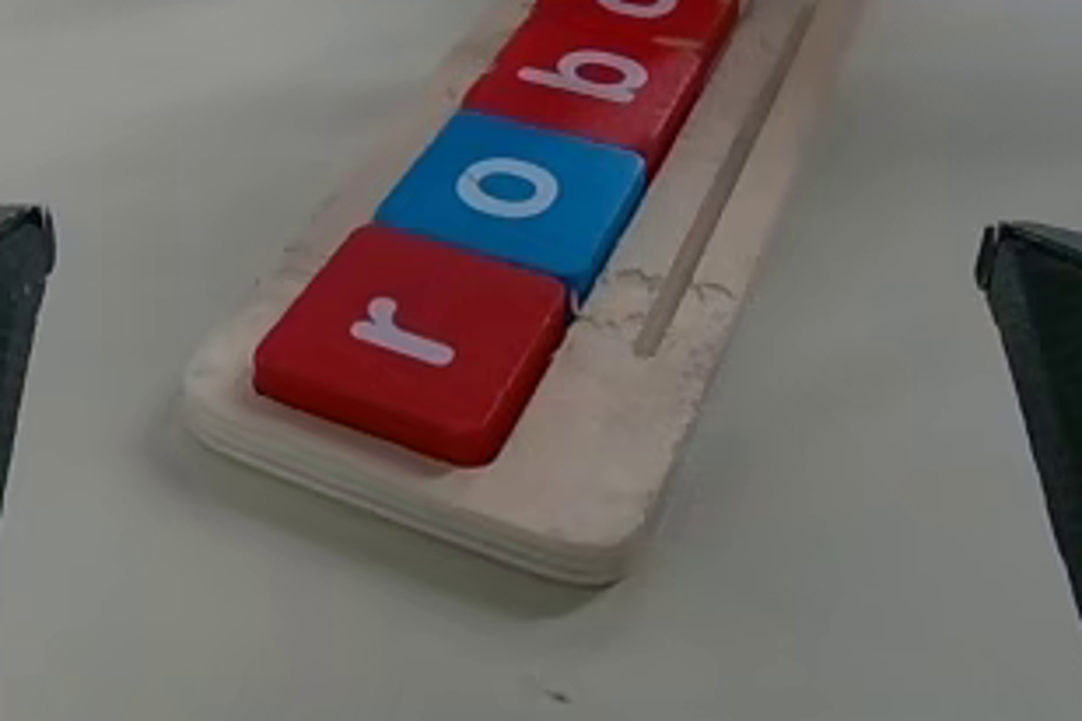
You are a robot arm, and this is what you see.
Measure the width of the red block @ (418,344) from the image. Answer: 34 mm
What's the camera depth reading for the red block @ (418,344)? Answer: 181 mm
